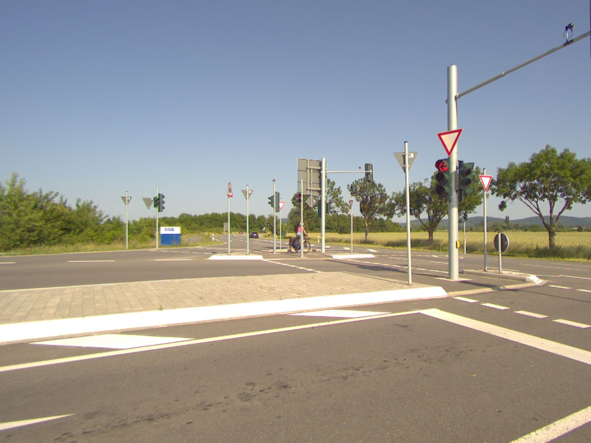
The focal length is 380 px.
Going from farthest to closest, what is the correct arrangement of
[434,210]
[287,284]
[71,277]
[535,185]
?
[434,210]
[535,185]
[71,277]
[287,284]

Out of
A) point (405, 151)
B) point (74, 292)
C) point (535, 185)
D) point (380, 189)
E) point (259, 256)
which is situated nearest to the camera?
point (74, 292)

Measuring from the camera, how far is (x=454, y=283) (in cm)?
937

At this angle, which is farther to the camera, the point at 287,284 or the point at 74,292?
the point at 287,284

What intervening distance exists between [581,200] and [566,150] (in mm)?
5792

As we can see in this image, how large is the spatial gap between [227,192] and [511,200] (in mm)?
30602

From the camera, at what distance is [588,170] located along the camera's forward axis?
100.0 ft

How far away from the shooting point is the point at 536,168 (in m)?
30.9

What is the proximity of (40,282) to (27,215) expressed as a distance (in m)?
23.3

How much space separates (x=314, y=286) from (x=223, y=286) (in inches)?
72.9

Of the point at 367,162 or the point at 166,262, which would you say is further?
the point at 367,162

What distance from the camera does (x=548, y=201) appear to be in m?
32.7

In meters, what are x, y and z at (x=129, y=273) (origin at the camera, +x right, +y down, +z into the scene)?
(-4.65, 1.40, 10.86)

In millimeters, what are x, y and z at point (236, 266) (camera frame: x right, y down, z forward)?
(-2034, 1503, 13187)

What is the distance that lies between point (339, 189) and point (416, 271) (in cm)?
6139

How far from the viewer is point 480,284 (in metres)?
9.27

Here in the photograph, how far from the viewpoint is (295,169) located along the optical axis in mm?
24868

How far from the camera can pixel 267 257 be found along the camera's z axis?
17091mm

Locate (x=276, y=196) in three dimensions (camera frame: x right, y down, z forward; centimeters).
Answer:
(-112, -142, 2275)

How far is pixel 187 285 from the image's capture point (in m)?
7.70

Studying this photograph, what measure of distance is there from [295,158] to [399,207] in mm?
30121

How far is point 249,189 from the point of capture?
18563 millimetres
